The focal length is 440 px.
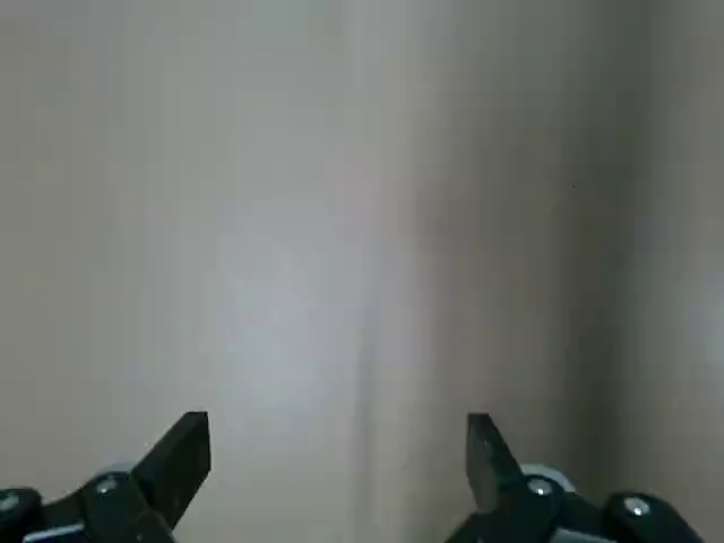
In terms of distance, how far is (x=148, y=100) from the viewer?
60.5cm

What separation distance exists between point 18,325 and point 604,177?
87.9cm

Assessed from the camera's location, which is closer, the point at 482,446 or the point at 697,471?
the point at 482,446

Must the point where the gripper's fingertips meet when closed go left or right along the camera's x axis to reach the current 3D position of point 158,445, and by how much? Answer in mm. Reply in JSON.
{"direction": "left", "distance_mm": 46}

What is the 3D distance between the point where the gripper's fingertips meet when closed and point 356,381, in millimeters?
508

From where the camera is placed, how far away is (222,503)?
680 millimetres

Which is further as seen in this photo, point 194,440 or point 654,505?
point 194,440

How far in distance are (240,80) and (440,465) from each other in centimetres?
63.1

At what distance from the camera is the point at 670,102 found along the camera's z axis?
0.599 m

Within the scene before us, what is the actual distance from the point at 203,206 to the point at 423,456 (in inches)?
19.43

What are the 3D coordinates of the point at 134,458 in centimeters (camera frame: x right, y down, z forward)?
(-35.5, 28.0, 67.2)

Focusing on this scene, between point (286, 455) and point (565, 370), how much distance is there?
1.435 feet

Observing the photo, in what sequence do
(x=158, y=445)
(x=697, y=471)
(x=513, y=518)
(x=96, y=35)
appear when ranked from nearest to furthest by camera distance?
(x=513, y=518)
(x=158, y=445)
(x=96, y=35)
(x=697, y=471)

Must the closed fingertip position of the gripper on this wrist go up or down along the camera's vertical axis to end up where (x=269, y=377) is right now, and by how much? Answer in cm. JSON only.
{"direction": "down", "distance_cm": 9.8}

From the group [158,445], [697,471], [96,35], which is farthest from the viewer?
[697,471]

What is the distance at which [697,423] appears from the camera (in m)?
0.653

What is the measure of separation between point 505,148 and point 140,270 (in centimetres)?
54.9

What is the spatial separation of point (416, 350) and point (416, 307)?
2.53 inches

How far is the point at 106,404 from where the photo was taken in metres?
0.662

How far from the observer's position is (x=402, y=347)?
64.7cm

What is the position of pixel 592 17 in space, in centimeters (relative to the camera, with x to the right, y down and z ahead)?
(30.8, -35.1, 58.7)

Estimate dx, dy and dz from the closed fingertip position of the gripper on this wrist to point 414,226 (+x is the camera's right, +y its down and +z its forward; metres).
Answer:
(0.080, -0.123, 0.469)

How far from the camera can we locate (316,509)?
68.0cm

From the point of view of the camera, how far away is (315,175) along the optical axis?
61.7cm

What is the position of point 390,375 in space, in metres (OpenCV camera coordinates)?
(0.040, 0.144, 0.652)

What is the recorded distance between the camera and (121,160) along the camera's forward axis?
61.5 centimetres
